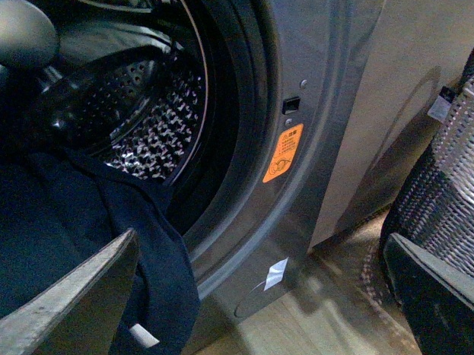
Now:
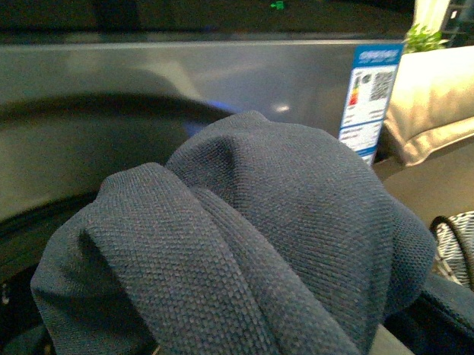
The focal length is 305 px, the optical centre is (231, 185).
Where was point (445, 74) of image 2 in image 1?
out of view
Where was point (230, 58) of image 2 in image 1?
out of view
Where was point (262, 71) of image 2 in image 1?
out of view
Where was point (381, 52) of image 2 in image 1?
out of view
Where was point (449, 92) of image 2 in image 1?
out of view
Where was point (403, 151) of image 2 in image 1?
out of view
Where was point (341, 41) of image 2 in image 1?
out of view
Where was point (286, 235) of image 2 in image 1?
moved
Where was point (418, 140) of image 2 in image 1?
out of view
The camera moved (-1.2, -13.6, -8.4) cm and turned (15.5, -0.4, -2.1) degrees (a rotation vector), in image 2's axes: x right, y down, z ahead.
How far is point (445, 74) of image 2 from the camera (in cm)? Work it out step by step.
In image 1: out of view, so can't triangulate
Depth ≈ 47.0 cm
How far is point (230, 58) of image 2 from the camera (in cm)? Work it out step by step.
In image 1: out of view, so can't triangulate
Depth ≈ 19.3 cm
